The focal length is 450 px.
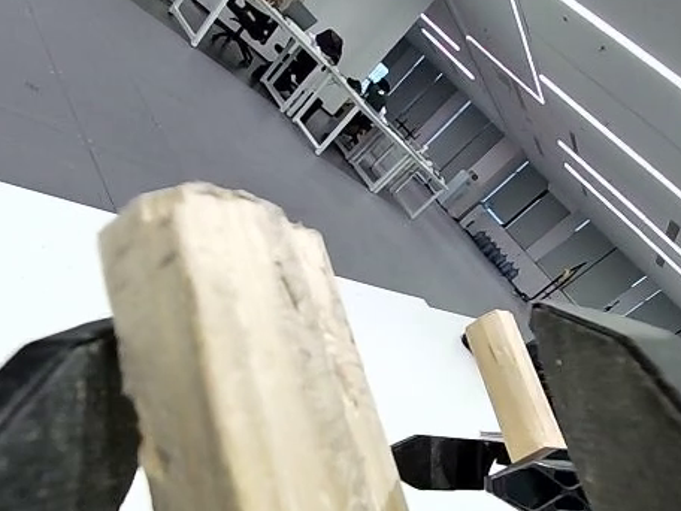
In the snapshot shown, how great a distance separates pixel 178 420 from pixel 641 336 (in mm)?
67

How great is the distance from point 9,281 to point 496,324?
10.73 inches

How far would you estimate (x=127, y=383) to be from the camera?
6.8cm

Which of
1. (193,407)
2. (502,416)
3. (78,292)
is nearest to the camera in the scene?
(193,407)

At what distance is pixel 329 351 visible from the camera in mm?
78

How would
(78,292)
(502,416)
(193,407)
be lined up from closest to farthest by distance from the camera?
(193,407) < (502,416) < (78,292)

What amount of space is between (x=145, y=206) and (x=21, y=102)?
178.9 centimetres

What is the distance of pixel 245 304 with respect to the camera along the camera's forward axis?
68mm

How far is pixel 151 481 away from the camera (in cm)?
6.3

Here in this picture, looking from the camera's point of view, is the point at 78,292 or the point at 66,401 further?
the point at 78,292

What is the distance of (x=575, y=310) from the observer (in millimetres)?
74

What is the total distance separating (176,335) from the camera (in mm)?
64

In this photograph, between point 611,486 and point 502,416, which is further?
point 502,416

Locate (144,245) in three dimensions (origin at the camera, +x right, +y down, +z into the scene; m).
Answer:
(-0.028, -0.001, 0.069)

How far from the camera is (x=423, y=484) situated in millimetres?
225

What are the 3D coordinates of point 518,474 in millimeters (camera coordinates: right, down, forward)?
(71, 87, 167)

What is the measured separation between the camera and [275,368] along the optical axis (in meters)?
0.066

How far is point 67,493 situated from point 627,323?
3.40 inches

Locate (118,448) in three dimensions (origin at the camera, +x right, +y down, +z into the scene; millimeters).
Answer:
(-35, 31, 73)

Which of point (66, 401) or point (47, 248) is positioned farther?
point (47, 248)

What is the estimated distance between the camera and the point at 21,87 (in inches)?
61.56

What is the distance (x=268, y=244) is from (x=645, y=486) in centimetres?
6.9
